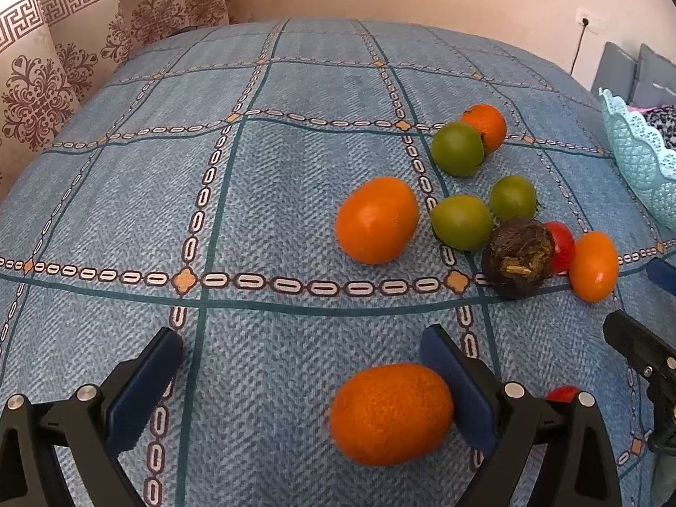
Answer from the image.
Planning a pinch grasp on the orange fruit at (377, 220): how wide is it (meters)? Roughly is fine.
0.03
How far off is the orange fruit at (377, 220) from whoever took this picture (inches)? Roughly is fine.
4
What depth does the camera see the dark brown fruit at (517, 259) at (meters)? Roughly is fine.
0.10
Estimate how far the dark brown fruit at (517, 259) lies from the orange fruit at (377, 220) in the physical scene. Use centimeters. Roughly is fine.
7
